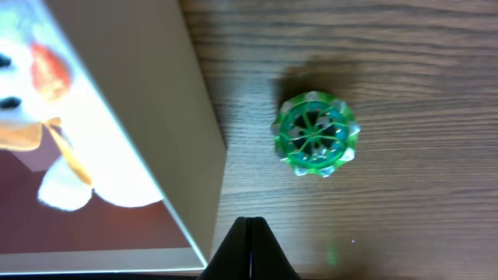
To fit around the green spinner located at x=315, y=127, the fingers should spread 2.0 inches.
